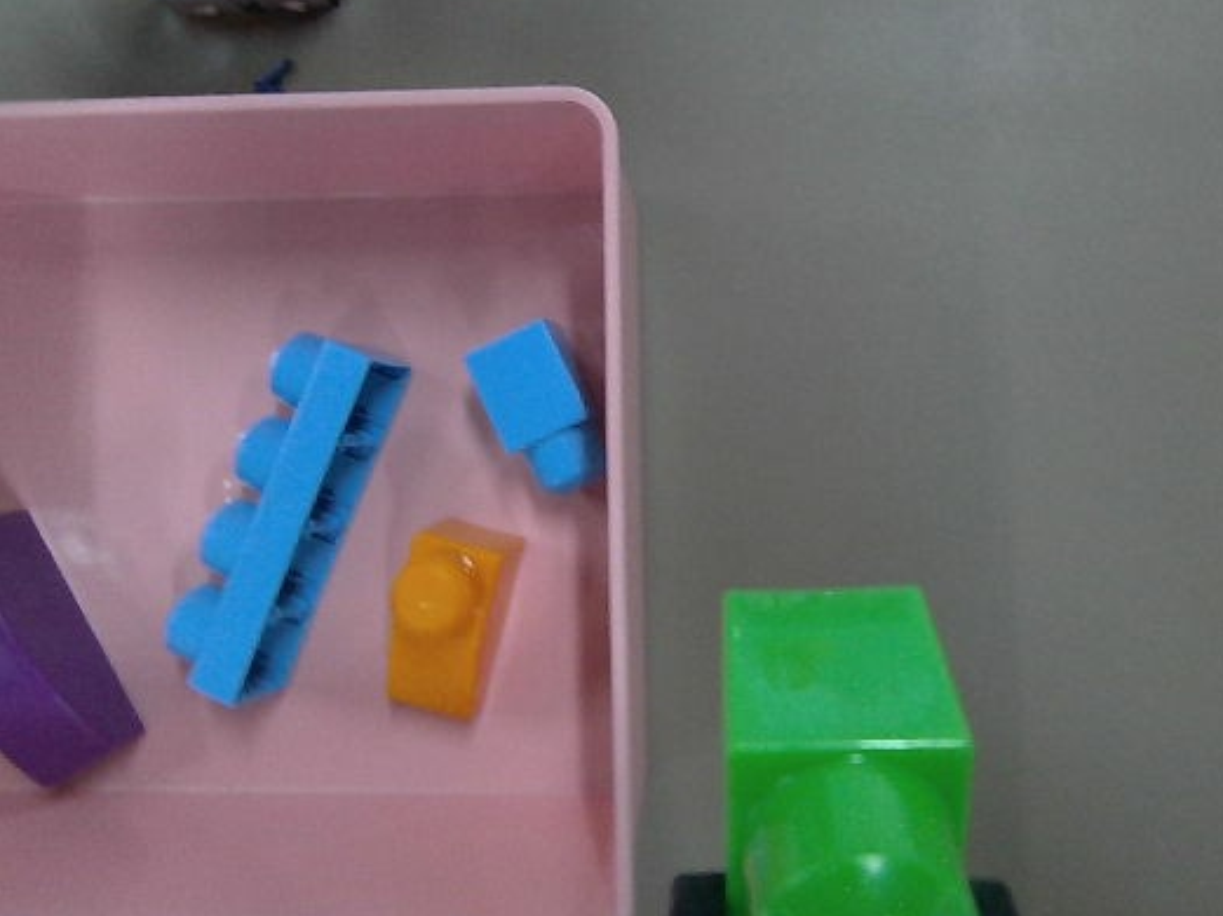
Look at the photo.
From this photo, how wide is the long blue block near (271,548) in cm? 4.0 centimeters
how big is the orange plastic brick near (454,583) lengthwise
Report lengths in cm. 6.4 centimeters
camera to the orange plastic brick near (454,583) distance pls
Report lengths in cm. 34.8 centimeters
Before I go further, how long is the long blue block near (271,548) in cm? 12.6 centimeters
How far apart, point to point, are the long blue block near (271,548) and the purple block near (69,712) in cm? 9.3 centimeters
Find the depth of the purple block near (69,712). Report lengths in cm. 37.8 centimeters
